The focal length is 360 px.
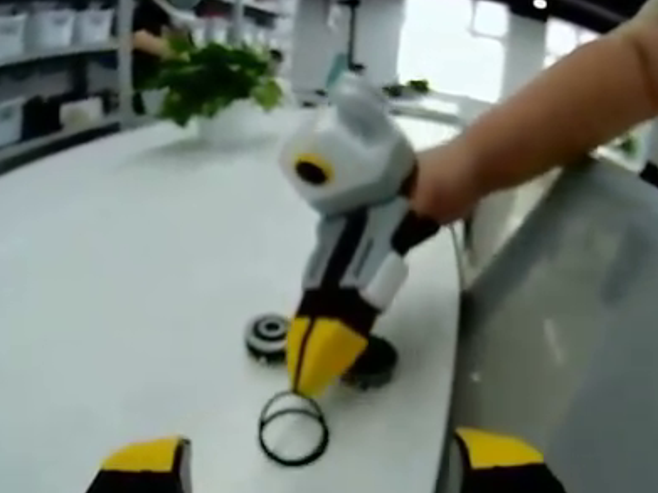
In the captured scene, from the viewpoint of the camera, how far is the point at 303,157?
0.22 m

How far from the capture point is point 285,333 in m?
0.26

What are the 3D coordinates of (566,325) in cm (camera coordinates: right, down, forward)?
(17.8, 5.5, 22.0)

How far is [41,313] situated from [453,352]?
1.287ft

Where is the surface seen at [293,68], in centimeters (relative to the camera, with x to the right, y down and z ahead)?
(-45.7, -244.6, 445.0)

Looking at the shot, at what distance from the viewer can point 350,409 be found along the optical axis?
22.3cm

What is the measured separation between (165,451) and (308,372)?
115 millimetres

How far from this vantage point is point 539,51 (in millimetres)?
3865

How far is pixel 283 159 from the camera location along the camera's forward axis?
22.7cm

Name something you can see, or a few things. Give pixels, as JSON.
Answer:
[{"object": "rings", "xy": [293, 434]}]

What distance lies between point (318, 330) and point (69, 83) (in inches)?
117.78

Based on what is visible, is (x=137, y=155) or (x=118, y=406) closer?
(x=118, y=406)

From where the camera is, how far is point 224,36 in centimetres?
307.8

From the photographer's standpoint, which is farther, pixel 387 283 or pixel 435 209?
pixel 435 209

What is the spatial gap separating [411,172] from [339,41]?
4.80m

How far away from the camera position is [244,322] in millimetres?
294

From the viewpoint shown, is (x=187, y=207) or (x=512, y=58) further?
(x=512, y=58)

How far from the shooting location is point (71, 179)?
25.54 inches
